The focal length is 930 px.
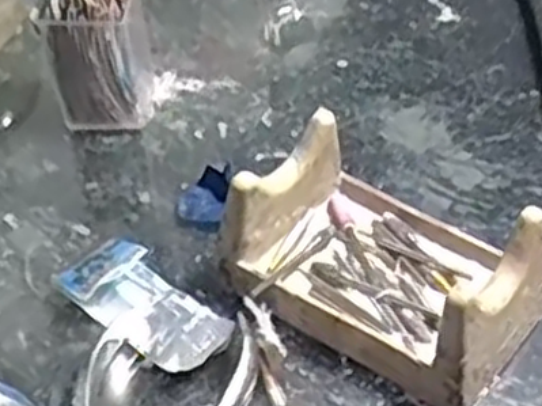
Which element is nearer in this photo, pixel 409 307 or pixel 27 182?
pixel 409 307

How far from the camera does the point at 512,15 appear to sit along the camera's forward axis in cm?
44.0

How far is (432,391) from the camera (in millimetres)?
276

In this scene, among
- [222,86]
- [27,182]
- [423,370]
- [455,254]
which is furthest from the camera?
[222,86]

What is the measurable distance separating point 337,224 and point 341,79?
0.100 m

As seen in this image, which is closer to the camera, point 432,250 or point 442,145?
point 432,250

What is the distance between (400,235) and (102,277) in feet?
0.330

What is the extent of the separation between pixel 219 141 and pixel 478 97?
0.113m

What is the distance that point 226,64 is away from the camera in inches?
16.44

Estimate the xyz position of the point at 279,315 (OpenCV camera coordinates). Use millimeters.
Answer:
(3, 37, 306)

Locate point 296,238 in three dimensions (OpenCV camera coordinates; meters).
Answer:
(0.009, 0.012, 0.324)

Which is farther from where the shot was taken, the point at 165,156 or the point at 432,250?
the point at 165,156

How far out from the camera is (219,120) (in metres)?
0.389

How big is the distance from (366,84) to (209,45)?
0.075 metres

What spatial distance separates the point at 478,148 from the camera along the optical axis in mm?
372

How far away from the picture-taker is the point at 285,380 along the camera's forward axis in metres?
0.292

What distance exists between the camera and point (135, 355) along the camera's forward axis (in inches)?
11.82

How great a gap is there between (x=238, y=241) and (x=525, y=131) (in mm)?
142

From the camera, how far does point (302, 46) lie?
1.392 feet

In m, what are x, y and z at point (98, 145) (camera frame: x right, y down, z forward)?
(-0.067, -0.022, 0.382)

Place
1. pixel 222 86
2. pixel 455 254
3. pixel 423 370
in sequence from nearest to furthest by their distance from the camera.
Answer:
pixel 423 370 → pixel 455 254 → pixel 222 86

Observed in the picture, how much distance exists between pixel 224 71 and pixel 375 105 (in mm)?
68

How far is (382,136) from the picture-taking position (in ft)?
1.242
